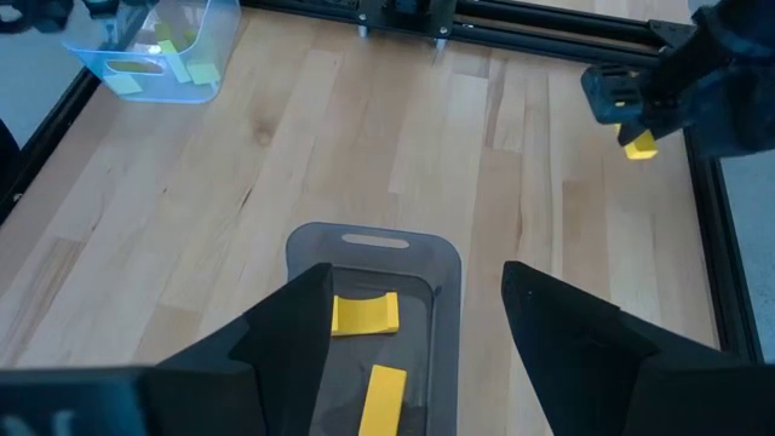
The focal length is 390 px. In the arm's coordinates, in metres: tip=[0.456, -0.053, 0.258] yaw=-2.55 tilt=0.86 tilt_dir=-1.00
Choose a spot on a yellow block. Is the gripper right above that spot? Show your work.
Yellow block: pixel (380, 417)
Spot straight below the gripper: (393, 382)
Offset right in the image: about -0.009 m
Offset up in the image: about -0.026 m
Image right, in the arm's axes = (cos(yaw), sin(yaw)) = (cos(-2.55), sin(-2.55)) = (-0.830, -0.558)
Image up, in the arm's axes = (-sin(yaw), cos(yaw)) = (0.558, -0.830)
Move = offset right * image right + offset up * image up = -0.009 * (-0.830, -0.558) + (-0.026) * (0.558, -0.830) = (-0.007, 0.027) m
New position = tip + move = (0.456, -0.053) + (-0.007, 0.027) = (0.449, -0.026) m
Distance to move = sqrt((-0.007)^2 + 0.027^2) = 0.028 m
Lined up (within 0.02 m)? 0.028 >= 0.02, so no
